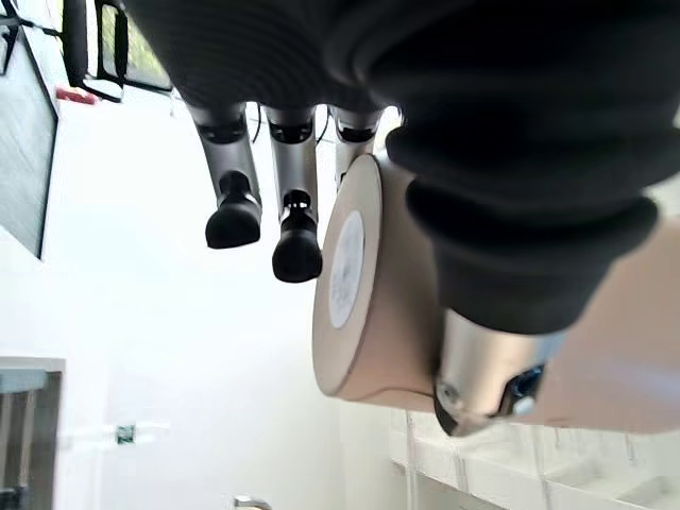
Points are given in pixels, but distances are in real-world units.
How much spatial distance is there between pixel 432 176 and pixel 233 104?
59 mm

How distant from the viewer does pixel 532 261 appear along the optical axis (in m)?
0.064

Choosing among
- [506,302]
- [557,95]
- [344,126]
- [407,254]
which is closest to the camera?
[557,95]

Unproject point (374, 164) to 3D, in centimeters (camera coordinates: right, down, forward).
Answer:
(0.9, -3.5, 10.6)

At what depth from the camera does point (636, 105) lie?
49mm

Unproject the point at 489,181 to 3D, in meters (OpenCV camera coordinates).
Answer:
(0.024, -0.016, 0.057)

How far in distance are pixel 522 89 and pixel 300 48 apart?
4.2cm

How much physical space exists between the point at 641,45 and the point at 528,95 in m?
0.015

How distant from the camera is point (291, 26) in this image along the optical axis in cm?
6.2

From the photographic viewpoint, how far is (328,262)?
0.136 m

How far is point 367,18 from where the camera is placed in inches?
2.04

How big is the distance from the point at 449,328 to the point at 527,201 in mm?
37

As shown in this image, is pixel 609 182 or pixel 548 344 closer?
pixel 609 182

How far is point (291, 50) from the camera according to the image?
0.066 meters

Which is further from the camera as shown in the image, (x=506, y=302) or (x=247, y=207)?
(x=247, y=207)

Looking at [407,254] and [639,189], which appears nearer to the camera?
[639,189]

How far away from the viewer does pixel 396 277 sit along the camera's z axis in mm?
96

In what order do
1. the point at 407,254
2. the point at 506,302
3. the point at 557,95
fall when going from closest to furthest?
the point at 557,95 → the point at 506,302 → the point at 407,254

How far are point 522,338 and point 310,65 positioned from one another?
76 mm

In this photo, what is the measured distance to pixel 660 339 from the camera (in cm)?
10.3

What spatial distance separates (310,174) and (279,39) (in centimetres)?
5.9

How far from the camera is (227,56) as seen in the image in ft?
0.228

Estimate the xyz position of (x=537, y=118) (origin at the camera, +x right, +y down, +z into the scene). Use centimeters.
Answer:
(3.0, -2.4, 5.2)
